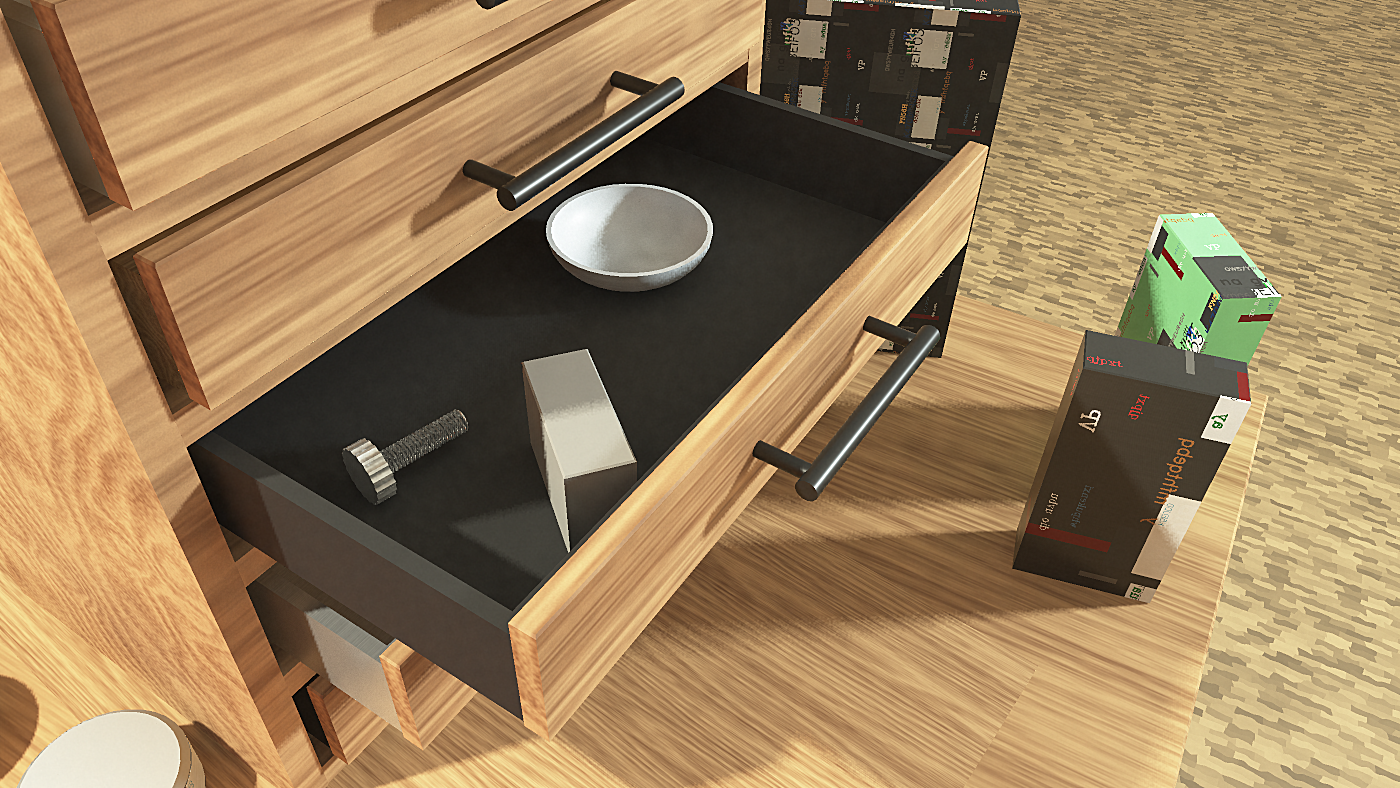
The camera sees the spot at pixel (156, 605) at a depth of 49.8 cm.
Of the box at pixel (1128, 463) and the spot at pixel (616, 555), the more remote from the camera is the box at pixel (1128, 463).
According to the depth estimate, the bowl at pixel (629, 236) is 63.1 cm from the camera.
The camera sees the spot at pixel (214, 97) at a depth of 34.5 cm.
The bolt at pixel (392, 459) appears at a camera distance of 47.1 cm.
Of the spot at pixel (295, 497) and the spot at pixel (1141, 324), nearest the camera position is the spot at pixel (295, 497).
